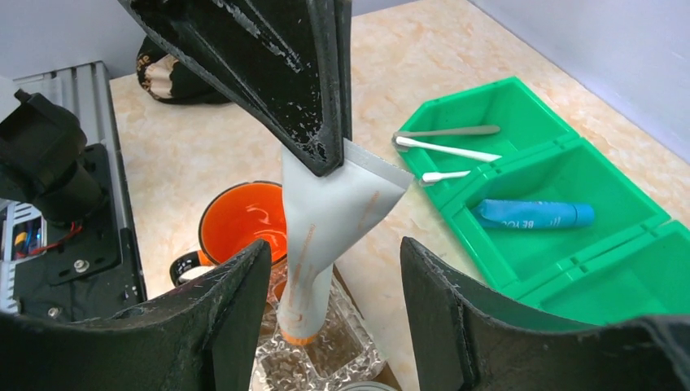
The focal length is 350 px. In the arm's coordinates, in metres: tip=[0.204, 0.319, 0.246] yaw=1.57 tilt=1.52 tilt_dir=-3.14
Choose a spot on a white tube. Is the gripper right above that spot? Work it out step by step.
White tube: at (336, 204)
Where the gripper would land: (335, 246)
Error right in the image ≈ 0.000 m
Error up in the image ≈ 0.002 m
Image right, in the arm's axes = (cos(yaw), sin(yaw)) = (cos(1.57), sin(1.57)) = (0.001, 1.000)
Image up, in the arm's axes = (-sin(yaw), cos(yaw)) = (-1.000, 0.001)
Move = error right × image right + error up × image up = 0.000 × (0.001, 1.000) + 0.002 × (-1.000, 0.001) = (-0.002, 0.000) m
Goal = tip + move = (0.204, 0.319) + (-0.002, 0.000) = (0.202, 0.319) m
Distance to move = √((-0.002)² + 0.000²) = 0.002 m
Lined up (within 0.02 m)? 0.002 < 0.02, so yes
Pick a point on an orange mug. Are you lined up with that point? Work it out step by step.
Orange mug: at (242, 217)
Where the gripper would land: (335, 246)
Error right in the image ≈ -0.087 m
Error up in the image ≈ 0.113 m
Image right, in the arm's axes = (cos(yaw), sin(yaw)) = (cos(1.57), sin(1.57)) = (0.001, 1.000)
Image up, in the arm's axes = (-sin(yaw), cos(yaw)) = (-1.000, 0.001)
Move = error right × image right + error up × image up = -0.087 × (0.001, 1.000) + 0.113 × (-1.000, 0.001) = (-0.113, -0.087) m
Goal = tip + move = (0.204, 0.319) + (-0.113, -0.087) = (0.091, 0.232) m
Distance to move = √((-0.113)² + (-0.087)²) = 0.143 m
Lined up (within 0.02 m)? 0.143 ≥ 0.02, so no
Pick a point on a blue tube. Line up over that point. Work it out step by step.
Blue tube: at (508, 215)
Where the gripper would land: (335, 246)
Error right in the image ≈ 0.197 m
Error up in the image ≈ 0.151 m
Image right, in the arm's axes = (cos(yaw), sin(yaw)) = (cos(1.57), sin(1.57)) = (0.001, 1.000)
Image up, in the arm's axes = (-sin(yaw), cos(yaw)) = (-1.000, 0.001)
Move = error right × image right + error up × image up = 0.197 × (0.001, 1.000) + 0.151 × (-1.000, 0.001) = (-0.151, 0.197) m
Goal = tip + move = (0.204, 0.319) + (-0.151, 0.197) = (0.053, 0.516) m
Distance to move = √((-0.151)² + 0.197²) = 0.248 m
Lined up to begin with (within 0.02 m)? 0.248 ≥ 0.02, so no
